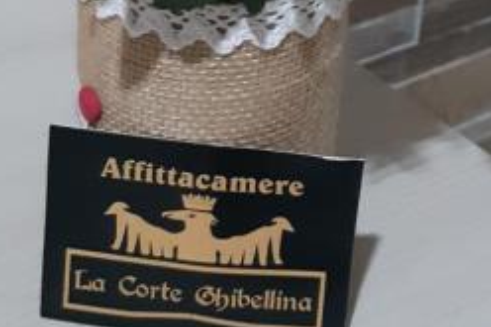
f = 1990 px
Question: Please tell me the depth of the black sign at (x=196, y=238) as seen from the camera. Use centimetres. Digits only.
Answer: 59

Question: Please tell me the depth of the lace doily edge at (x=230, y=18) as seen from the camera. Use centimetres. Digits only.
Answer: 58

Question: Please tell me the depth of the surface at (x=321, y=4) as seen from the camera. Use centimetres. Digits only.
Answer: 59

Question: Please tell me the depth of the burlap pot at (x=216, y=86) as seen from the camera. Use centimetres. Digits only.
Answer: 59

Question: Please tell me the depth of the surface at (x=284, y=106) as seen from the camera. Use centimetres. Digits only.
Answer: 60

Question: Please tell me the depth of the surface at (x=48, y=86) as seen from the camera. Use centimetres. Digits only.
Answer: 71

